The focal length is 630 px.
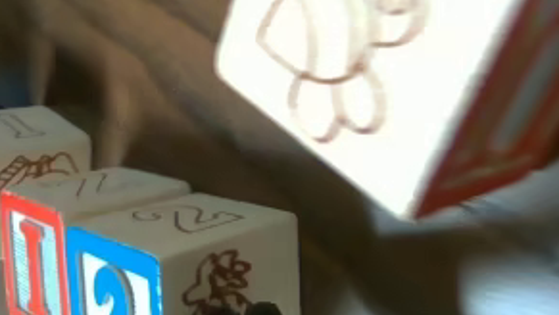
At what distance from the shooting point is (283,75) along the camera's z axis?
0.064 metres

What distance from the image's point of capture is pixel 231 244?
9.6 centimetres

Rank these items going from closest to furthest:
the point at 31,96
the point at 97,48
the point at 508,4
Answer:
the point at 508,4 < the point at 97,48 < the point at 31,96

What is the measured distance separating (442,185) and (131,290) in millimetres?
53

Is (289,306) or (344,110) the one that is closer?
(344,110)

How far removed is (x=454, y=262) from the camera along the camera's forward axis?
89 mm

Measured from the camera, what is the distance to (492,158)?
6.4cm

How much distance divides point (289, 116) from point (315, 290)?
2.01 inches

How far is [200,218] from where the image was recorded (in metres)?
0.106

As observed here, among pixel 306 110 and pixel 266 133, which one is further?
pixel 266 133

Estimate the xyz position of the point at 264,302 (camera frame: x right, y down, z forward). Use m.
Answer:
(-0.002, 0.021, 0.094)

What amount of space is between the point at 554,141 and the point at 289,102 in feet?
0.109

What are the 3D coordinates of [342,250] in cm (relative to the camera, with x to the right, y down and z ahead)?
(1.0, 1.5, 10.2)

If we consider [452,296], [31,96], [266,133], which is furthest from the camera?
[31,96]

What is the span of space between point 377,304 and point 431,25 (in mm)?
58

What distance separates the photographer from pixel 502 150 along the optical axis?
0.213ft

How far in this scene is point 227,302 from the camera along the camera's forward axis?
0.096m

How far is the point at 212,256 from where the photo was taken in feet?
0.308

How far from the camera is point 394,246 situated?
0.095 m

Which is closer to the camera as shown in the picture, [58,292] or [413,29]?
[413,29]

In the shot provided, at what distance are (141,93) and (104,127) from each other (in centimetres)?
1.9

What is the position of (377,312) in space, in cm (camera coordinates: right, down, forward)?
(1.5, 2.4, 9.9)
